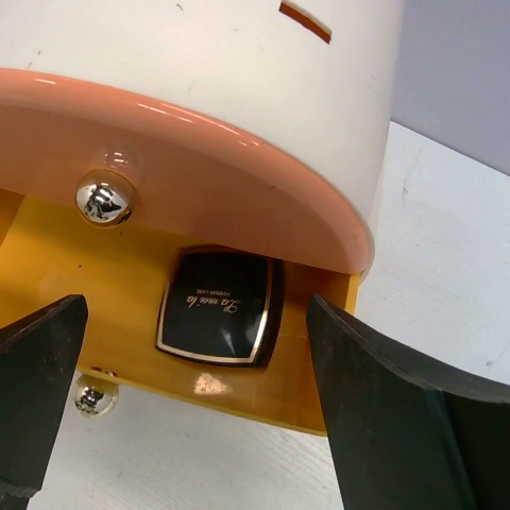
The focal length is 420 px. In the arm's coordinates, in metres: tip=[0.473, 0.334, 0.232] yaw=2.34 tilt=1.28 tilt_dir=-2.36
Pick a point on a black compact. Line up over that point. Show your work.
Black compact: pixel (223, 296)
Going straight down, the gripper lands at: (204, 350)
Gap right in the image ≈ 0.011 m
Gap up in the image ≈ 0.028 m
Image right, in the arm's axes = (cos(yaw), sin(yaw)) = (cos(2.34), sin(2.34)) = (-0.696, 0.718)
Image up, in the arm's axes = (-sin(yaw), cos(yaw)) = (-0.718, -0.696)
Move = gap right · image right + gap up · image up = 0.011 · (-0.696, 0.718) + 0.028 · (-0.718, -0.696) = (-0.028, -0.012) m
Target = tip + move = (0.473, 0.334) + (-0.028, -0.012) = (0.445, 0.322) m
Distance to move = √((-0.028)² + (-0.012)²) = 0.030 m
Lined up already (within 0.02 m)? 0.030 ≥ 0.02, so no
